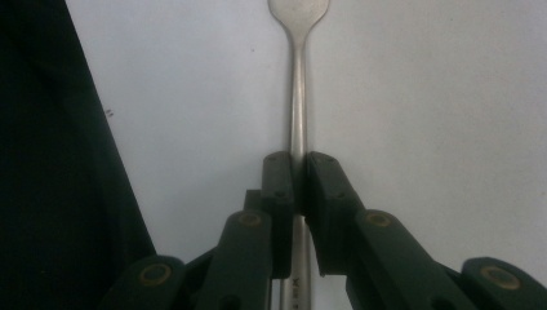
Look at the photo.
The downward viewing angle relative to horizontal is 85 degrees.
